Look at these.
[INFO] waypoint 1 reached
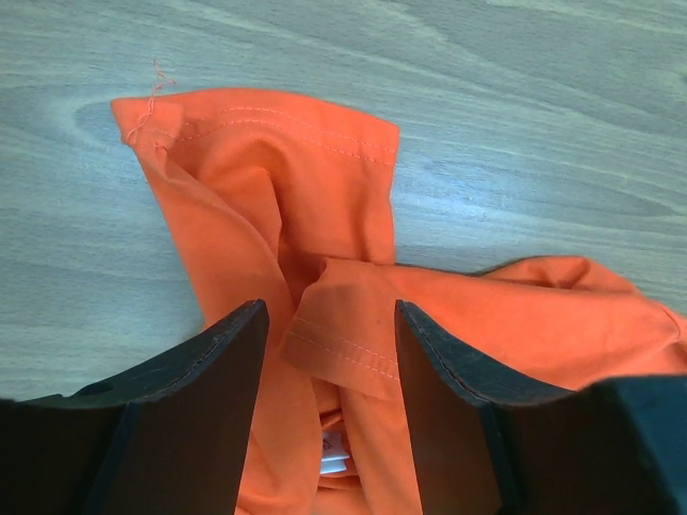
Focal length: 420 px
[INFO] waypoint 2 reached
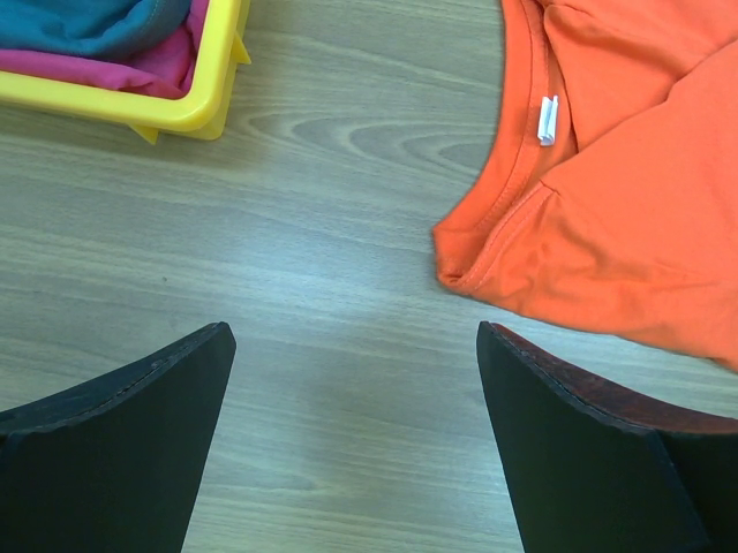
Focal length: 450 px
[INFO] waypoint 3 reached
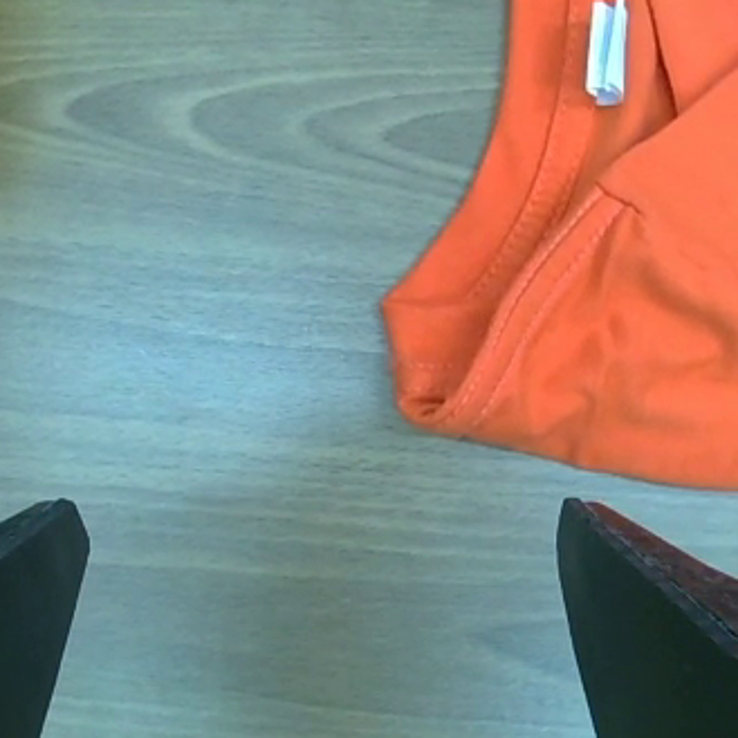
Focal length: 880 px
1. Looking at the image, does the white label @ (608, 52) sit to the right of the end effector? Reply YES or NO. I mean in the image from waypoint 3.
YES
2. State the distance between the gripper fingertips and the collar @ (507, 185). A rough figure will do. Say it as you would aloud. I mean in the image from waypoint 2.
seventeen centimetres
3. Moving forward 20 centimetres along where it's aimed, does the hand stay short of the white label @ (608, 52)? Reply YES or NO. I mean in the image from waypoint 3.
NO
